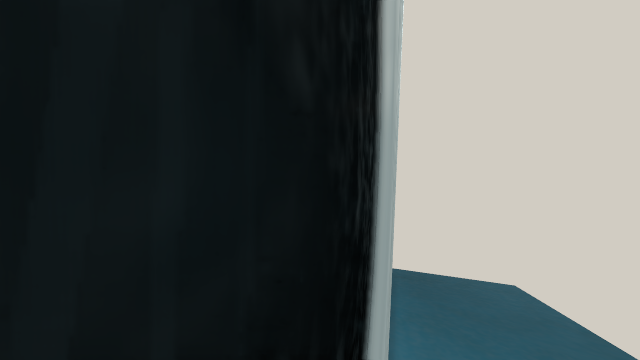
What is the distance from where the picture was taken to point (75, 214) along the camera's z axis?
0.136 ft

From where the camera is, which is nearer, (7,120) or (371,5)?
(7,120)

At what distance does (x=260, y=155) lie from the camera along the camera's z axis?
0.318 ft

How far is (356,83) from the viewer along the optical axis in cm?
30.2

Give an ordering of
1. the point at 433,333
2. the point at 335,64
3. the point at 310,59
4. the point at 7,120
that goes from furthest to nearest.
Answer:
1. the point at 433,333
2. the point at 335,64
3. the point at 310,59
4. the point at 7,120

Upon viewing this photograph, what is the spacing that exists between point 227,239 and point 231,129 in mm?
36

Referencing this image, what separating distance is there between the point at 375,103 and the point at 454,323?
1570 millimetres

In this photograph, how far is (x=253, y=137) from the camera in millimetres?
92

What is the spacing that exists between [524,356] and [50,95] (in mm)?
1766

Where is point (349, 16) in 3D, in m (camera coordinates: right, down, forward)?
(0.029, -0.163, 0.246)

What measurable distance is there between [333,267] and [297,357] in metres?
0.087

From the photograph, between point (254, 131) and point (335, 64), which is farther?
point (335, 64)

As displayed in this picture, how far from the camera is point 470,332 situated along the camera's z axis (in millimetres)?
1396

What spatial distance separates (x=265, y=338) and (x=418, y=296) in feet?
7.140

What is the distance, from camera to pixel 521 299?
6.801ft

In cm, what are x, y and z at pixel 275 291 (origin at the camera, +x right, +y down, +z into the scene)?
(-2.1, 5.2, 11.4)

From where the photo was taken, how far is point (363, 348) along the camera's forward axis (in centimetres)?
52.1

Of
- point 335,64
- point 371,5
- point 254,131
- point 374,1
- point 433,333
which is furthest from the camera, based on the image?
point 433,333

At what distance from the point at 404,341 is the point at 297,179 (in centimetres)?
144.0

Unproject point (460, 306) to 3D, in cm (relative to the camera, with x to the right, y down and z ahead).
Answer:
(102.2, 92.0, 179.6)

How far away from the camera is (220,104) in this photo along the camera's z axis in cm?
7.4

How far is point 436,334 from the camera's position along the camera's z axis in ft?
4.399

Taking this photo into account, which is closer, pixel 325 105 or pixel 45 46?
pixel 45 46
